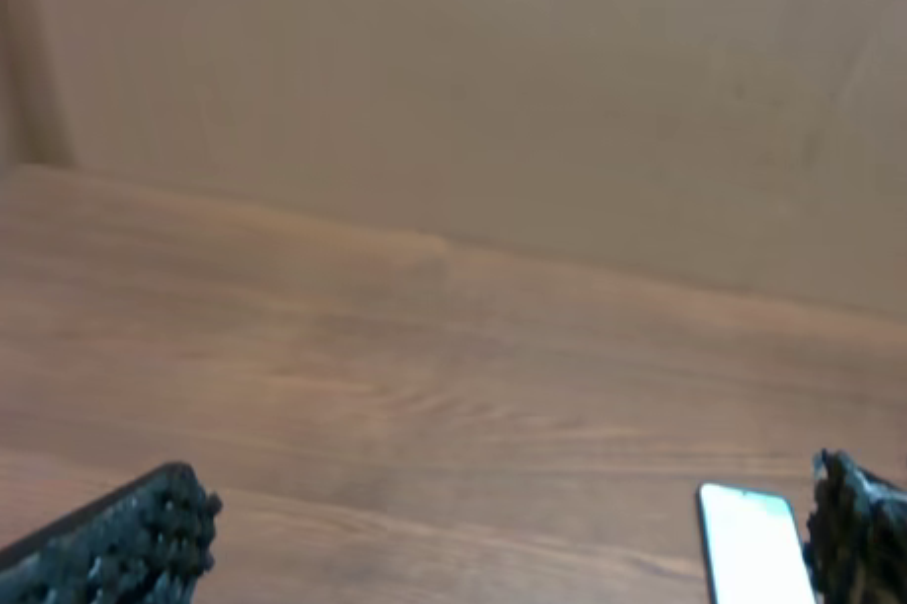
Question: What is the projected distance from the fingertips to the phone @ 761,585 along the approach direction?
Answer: 241 millimetres

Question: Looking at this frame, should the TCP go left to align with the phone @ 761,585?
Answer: No

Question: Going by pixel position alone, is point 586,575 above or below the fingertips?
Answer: Below

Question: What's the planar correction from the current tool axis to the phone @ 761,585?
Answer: 178 millimetres right, 335 millimetres down

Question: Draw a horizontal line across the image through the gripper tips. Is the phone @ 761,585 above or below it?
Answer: Below

